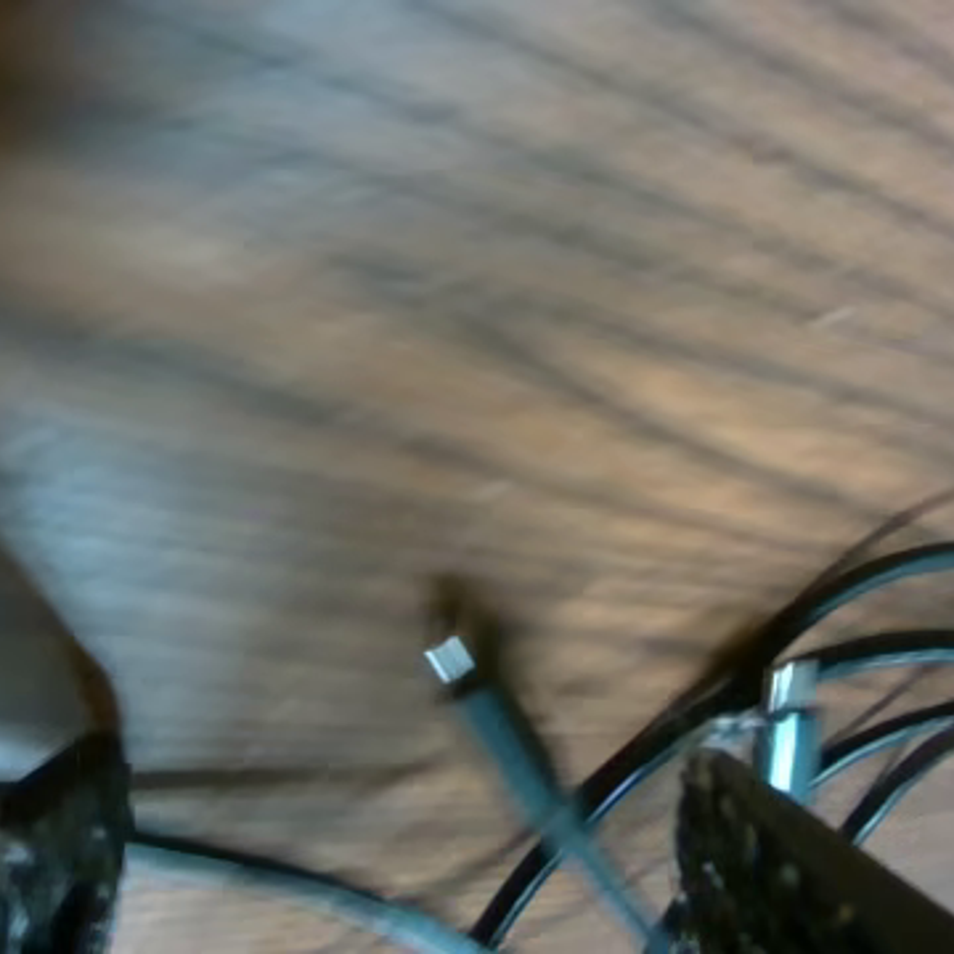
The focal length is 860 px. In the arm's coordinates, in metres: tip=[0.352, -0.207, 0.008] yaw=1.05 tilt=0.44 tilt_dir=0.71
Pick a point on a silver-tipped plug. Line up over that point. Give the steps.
Silver-tipped plug: pixel (454, 661)
Going straight down, the gripper lands at: (354, 677)
Error right in the picture ~ 0.014 m
Error up in the picture ~ -0.002 m
Picture right, in the arm's axes = (cos(yaw), sin(yaw)) = (cos(1.05), sin(1.05)) = (0.498, 0.867)
Picture up, in the arm's axes = (-sin(yaw), cos(yaw)) = (-0.867, 0.498)
Move = error right * picture right + error up * picture up = 0.014 * (0.498, 0.867) + (-0.002) * (-0.867, 0.498) = (0.009, 0.011) m
New position = tip + move = (0.352, -0.207) + (0.009, 0.011) = (0.361, -0.196) m
Length of the move = sqrt(0.009**2 + 0.011**2) = 0.014 m
Lined up before moving (within 0.02 m)? 0.014 < 0.02, so yes
